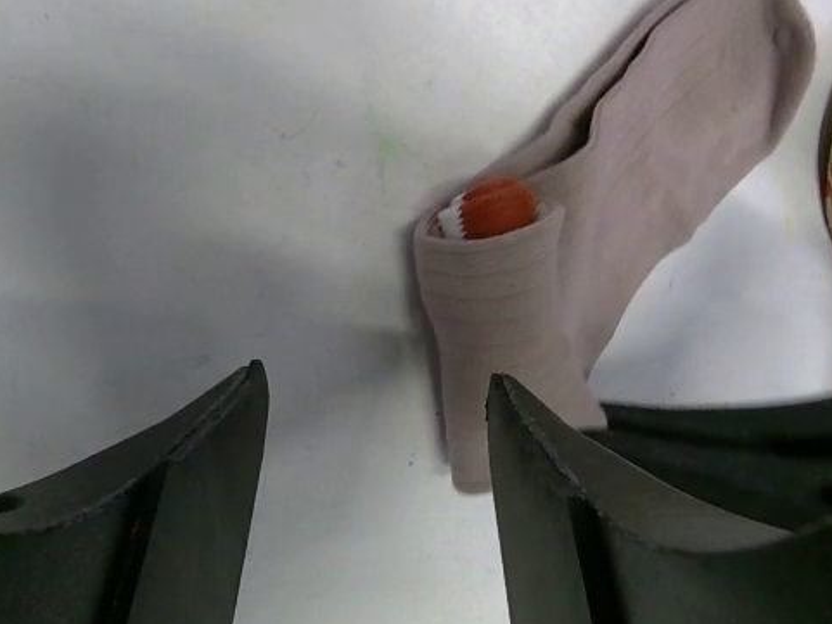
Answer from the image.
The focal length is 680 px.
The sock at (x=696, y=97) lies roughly 15.6 cm from the fingertips.
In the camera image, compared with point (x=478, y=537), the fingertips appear higher.
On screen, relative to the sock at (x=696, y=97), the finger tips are lower.
